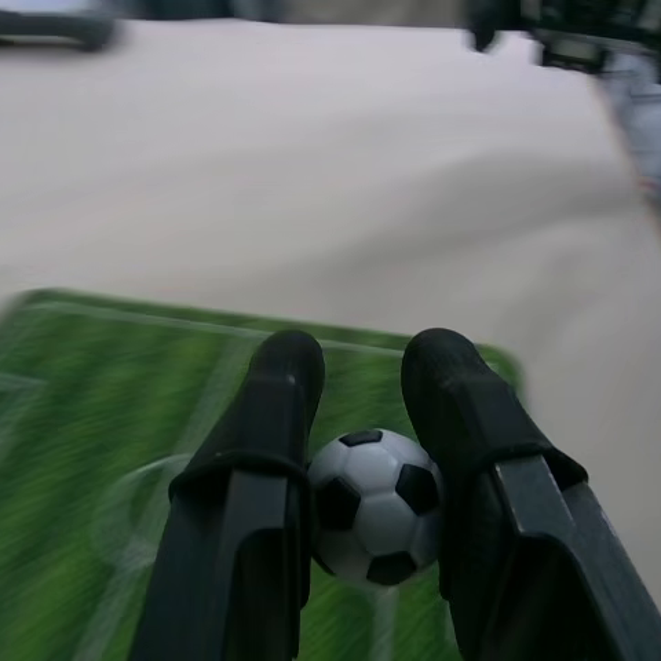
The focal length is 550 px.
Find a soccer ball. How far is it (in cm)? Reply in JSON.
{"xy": [375, 501], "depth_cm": 7.3}
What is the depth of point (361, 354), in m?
0.23
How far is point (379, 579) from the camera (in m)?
0.07
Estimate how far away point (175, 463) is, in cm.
19.3
